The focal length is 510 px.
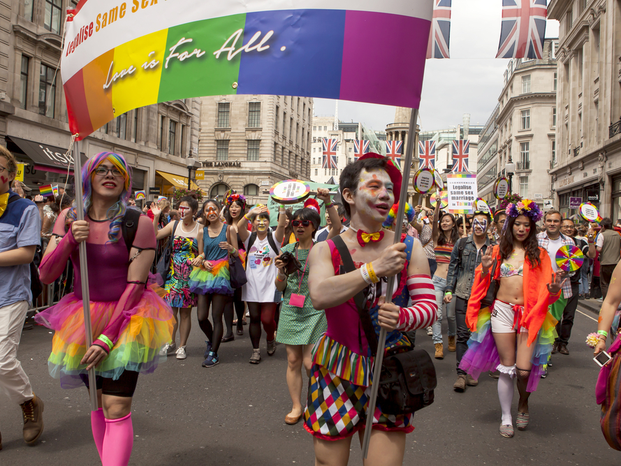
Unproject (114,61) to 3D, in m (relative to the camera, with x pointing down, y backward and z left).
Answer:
(-0.85, -2.49, 0.98)

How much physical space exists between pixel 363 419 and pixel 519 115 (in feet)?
205

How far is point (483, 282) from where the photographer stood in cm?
494

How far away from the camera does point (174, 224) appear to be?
23.8 ft

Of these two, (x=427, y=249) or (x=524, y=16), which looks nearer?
(x=427, y=249)

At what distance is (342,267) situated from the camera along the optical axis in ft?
7.94

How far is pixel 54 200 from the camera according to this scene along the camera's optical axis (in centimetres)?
1087

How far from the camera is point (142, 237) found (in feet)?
9.92

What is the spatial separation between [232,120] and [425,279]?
50.1 meters

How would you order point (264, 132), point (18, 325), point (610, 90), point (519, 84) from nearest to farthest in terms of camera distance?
1. point (18, 325)
2. point (610, 90)
3. point (264, 132)
4. point (519, 84)

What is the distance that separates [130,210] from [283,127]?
52605 mm

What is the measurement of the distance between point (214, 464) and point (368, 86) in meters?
2.84

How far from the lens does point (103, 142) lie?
26.5 m

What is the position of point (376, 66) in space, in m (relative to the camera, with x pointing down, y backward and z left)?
(-0.71, -2.17, -0.28)

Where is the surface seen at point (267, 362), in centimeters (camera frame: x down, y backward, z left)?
(167, -651, 55)

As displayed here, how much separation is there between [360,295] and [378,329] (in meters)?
0.19

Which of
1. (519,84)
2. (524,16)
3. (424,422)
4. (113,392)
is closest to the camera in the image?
(113,392)

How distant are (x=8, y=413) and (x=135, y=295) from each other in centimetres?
246

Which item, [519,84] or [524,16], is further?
[519,84]

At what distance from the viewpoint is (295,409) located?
178 inches

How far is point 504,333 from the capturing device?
463 centimetres

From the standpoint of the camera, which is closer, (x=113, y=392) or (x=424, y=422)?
(x=113, y=392)

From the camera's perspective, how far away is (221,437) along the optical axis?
4064 mm
